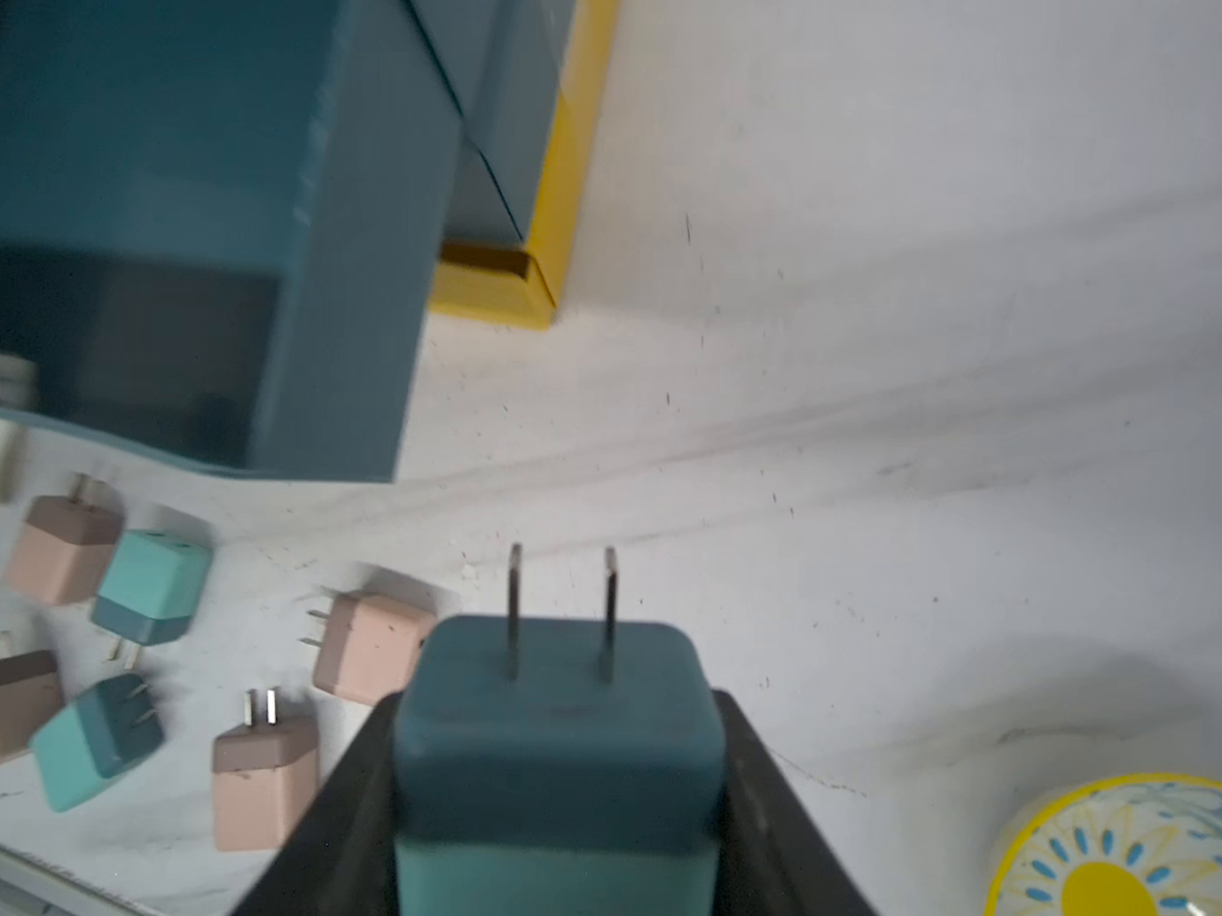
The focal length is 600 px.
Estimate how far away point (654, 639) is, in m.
0.085
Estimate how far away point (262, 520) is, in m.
0.320
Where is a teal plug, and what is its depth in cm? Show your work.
Position in the image: (557, 720)
Opposite edges: (395, 731), (724, 731)
Span in the image = 724 − 395 = 329 px
Physical span ≈ 3.9 cm
Depth = focal length × physical span ÷ span in the image = 600 × 3.9 ÷ 329 = 7.1 cm
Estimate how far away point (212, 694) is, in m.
0.307
